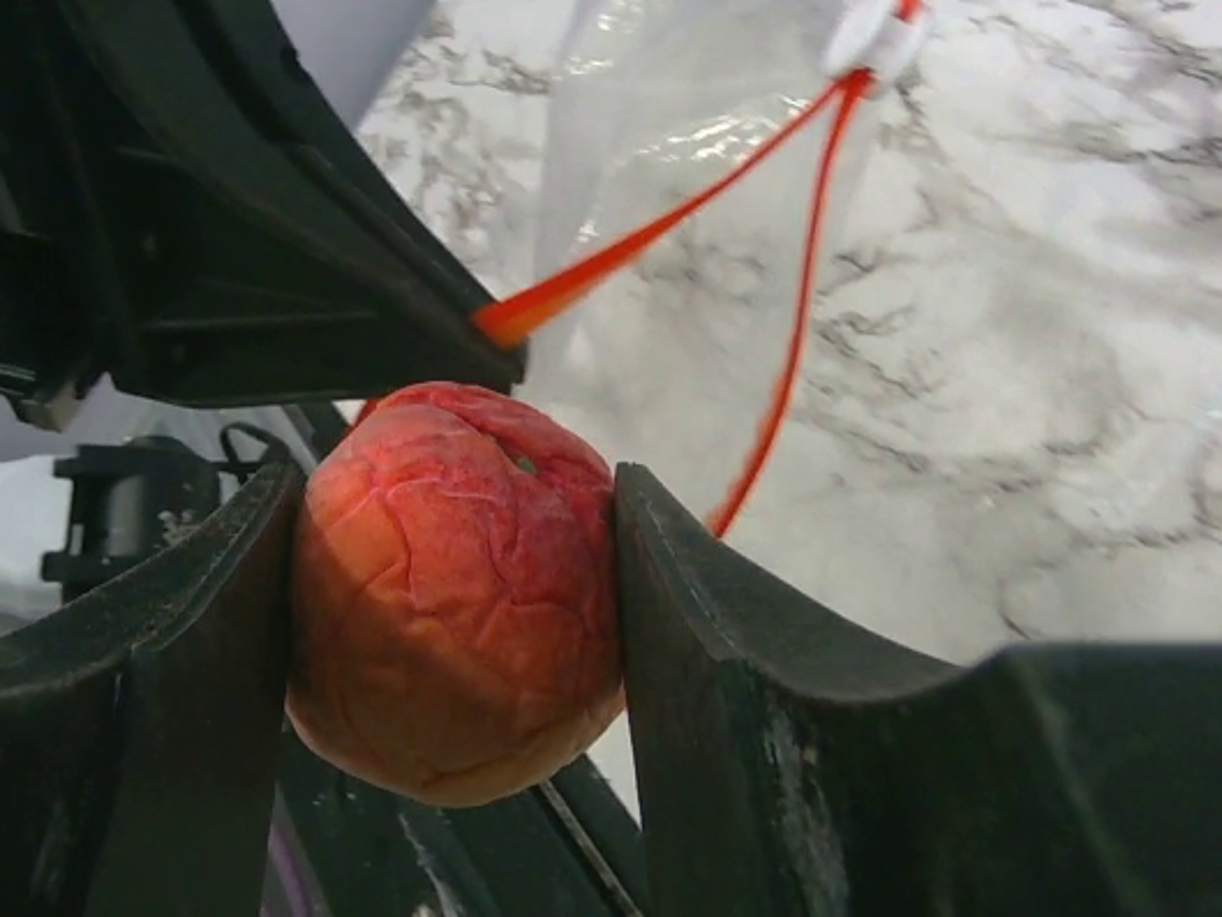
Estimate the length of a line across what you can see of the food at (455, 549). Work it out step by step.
True size ≈ 6.3 cm
Edges: (455, 384), (455, 804)
Apparent size = 804 - 384 = 420 px
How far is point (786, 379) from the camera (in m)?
0.350
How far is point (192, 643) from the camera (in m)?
0.082
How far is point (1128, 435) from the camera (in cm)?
27.8
